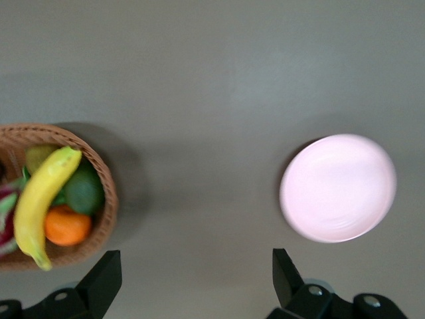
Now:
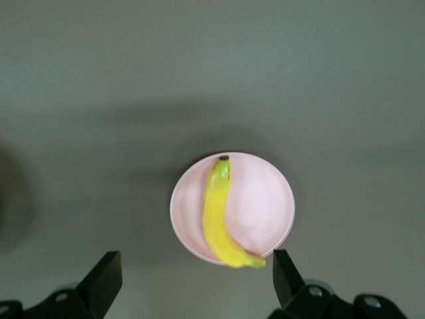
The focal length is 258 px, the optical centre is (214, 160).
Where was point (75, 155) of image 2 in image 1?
[194, 146]
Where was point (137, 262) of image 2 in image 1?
[243, 248]
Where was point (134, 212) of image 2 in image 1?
[244, 198]
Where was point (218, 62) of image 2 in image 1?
[324, 58]
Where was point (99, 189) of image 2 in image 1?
[213, 177]
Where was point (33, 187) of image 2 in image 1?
[152, 179]
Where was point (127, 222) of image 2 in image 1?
[236, 208]
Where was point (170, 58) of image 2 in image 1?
[283, 57]
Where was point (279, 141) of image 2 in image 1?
[376, 123]
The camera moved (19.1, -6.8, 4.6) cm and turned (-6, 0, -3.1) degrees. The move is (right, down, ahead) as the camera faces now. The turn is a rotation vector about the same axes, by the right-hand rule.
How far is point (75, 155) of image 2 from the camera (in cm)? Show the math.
In image 1: (194, 146)
Lens distortion: small
Corrected for the turn = (194, 146) rotated by (6, 0, 3.1) degrees = (195, 118)
Parallax in x = 195 - 75 = 120 px
Pixels from centre = 195 - 214 = -19 px
Depth = (focal length × move right - pixels from centre × move ahead) / parallax = (258 × 19.1 - (-19) × 4.6) / 120 = (4927.8 - (-87.4)) / 120 = 5015.2 / 120 = 41.8 cm
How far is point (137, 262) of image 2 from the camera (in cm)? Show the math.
In image 1: (243, 248)
Lens distortion: small
Corrected for the turn = (243, 248) rotated by (6, 0, 3.1) degrees = (238, 220)
Parallax in x = 238 - 137 = 101 px
Pixels from centre = 238 - 214 = 24 px
Depth = (focal length × move right - pixels from centre × move ahead) / parallax = (258 × 19.1 - 24 × 4.6) / 101 = (4927.8 - 110.4) / 101 = 4817.4 / 101 = 47.7 cm
